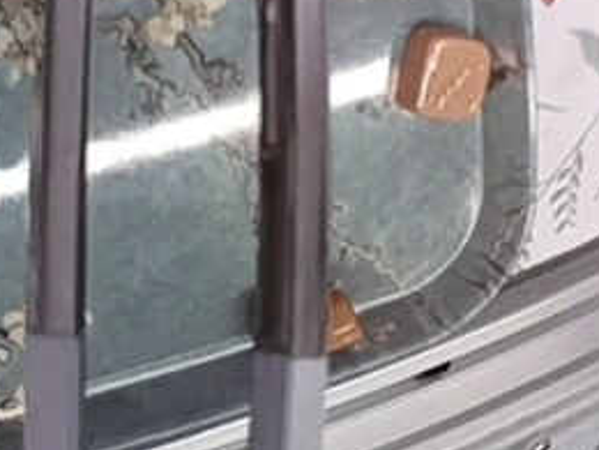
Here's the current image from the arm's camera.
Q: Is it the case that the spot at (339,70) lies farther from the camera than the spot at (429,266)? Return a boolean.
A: false
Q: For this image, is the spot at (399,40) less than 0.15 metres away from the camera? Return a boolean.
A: false
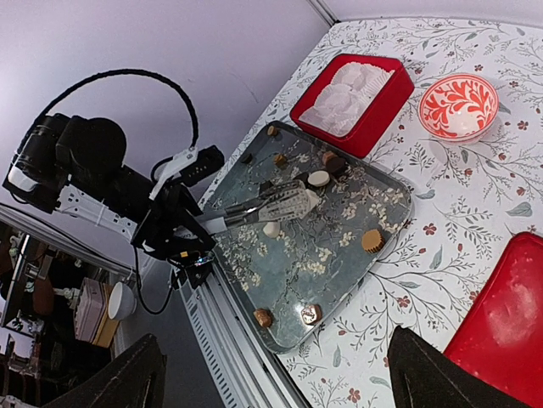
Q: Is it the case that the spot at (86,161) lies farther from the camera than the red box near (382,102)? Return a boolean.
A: false
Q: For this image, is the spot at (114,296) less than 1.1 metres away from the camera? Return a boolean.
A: true
